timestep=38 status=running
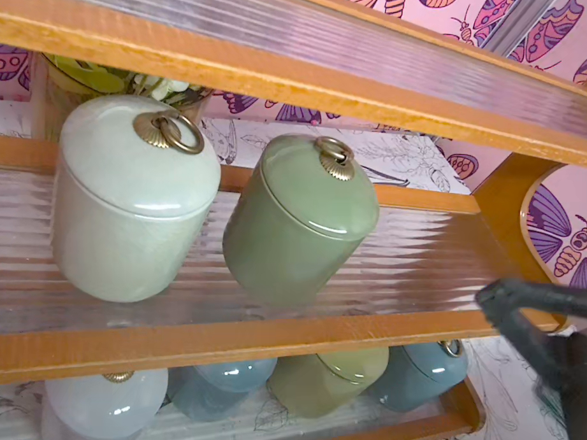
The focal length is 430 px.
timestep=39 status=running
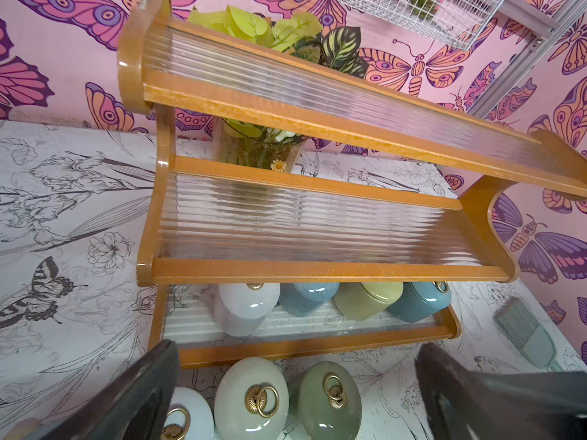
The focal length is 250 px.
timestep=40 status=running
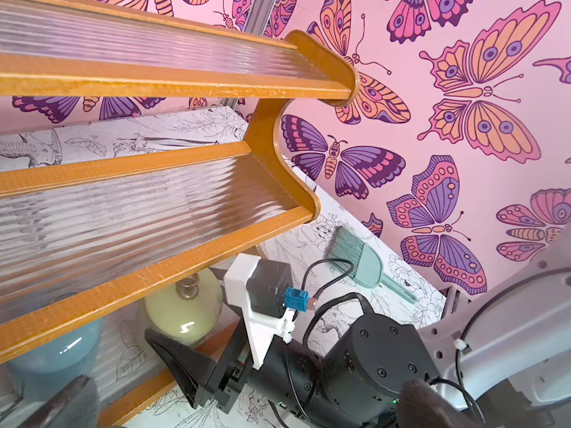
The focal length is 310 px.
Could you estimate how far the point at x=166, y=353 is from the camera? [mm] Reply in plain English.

The camera is 278 mm from the point at x=166, y=353.

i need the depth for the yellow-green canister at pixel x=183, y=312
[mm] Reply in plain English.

279 mm, roughly.

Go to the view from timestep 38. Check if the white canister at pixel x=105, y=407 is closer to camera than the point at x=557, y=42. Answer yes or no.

yes

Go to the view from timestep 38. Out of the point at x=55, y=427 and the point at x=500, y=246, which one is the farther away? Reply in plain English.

The point at x=500, y=246, it's more distant.

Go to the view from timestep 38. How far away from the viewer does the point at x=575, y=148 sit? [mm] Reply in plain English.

It's 264 mm away.

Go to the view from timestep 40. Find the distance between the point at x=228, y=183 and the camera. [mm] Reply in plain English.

Somewhere near 369 mm.

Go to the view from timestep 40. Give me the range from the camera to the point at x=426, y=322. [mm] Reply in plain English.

613 mm or so.

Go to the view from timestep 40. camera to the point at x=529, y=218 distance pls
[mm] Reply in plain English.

Estimated at 632 mm.

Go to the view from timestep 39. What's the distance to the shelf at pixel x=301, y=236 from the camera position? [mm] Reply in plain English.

Roughly 287 mm from the viewpoint.

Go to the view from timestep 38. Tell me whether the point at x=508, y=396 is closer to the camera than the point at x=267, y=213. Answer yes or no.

no

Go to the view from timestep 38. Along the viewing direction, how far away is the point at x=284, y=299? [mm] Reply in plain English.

I'd say 264 mm.

